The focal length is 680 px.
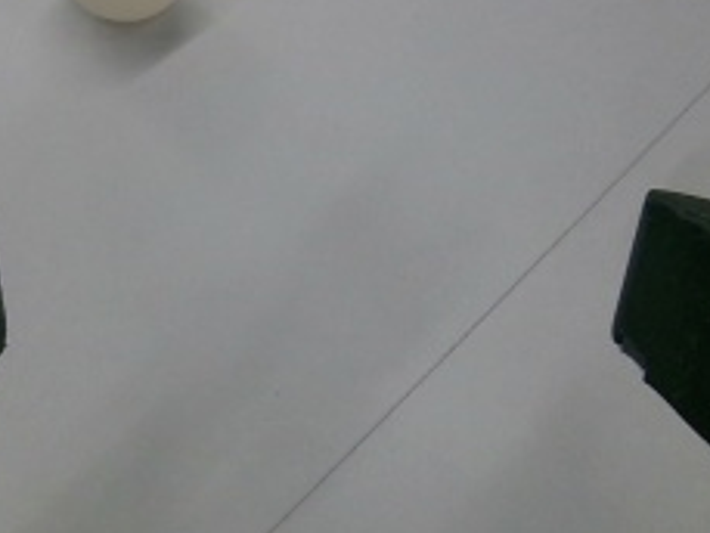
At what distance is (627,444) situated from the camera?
0.17 m

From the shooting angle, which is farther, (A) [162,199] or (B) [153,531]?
(A) [162,199]

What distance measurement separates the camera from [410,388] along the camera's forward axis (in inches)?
6.45

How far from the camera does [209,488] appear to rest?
0.14 metres

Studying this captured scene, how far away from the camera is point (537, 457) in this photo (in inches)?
6.40

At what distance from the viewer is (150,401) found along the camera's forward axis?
15.0cm

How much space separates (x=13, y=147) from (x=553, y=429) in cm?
15.6

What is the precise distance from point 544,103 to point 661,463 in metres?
0.10

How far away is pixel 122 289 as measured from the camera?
0.16 metres

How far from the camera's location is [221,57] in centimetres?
19.7

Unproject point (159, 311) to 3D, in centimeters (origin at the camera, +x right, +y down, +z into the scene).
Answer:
(-4.8, 1.1, 16.0)

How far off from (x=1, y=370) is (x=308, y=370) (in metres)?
0.07

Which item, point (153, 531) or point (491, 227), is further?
point (491, 227)

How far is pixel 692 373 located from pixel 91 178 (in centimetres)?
14.4

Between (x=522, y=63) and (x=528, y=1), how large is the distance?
0.03 metres

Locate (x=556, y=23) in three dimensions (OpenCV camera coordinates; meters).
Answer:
(0.063, -0.078, 0.226)

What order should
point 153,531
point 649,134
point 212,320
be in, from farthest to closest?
point 649,134 → point 212,320 → point 153,531

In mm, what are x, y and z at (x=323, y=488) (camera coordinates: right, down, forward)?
(-7, 50, 150)

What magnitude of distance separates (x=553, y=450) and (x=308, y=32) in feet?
0.45

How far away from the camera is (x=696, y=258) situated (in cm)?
8.7

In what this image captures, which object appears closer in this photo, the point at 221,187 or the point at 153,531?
the point at 153,531

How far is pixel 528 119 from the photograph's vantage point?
206 mm

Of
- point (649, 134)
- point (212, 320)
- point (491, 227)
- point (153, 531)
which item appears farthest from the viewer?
point (649, 134)
